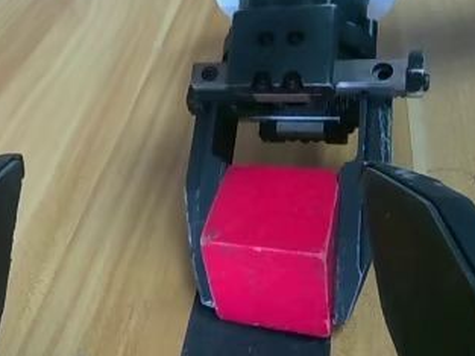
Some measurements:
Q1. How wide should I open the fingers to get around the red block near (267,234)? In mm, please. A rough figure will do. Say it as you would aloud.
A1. Forty-two millimetres.

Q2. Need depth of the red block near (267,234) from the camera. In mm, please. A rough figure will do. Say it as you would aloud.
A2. One hundred ninety-seven millimetres.

